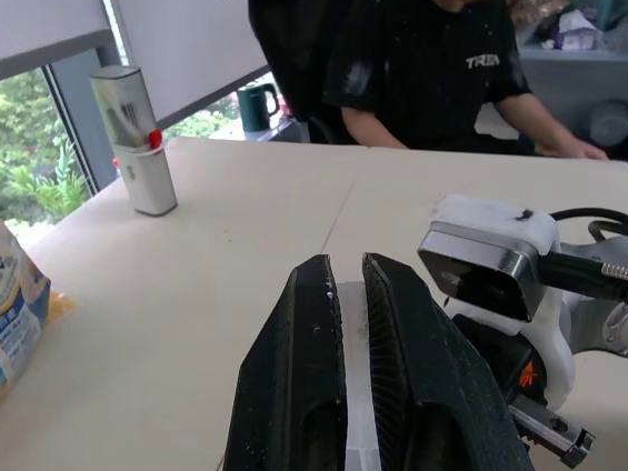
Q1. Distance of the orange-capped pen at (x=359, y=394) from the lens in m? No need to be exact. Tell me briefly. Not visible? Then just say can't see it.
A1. can't see it

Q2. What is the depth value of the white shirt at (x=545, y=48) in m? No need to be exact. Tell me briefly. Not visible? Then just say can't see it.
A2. can't see it

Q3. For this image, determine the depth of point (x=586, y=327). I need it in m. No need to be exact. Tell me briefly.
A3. Along the camera's viewing axis, point (x=586, y=327) is 0.23 m out.

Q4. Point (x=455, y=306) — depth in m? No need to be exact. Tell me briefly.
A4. Looking through the camera, point (x=455, y=306) is about 0.22 m away.

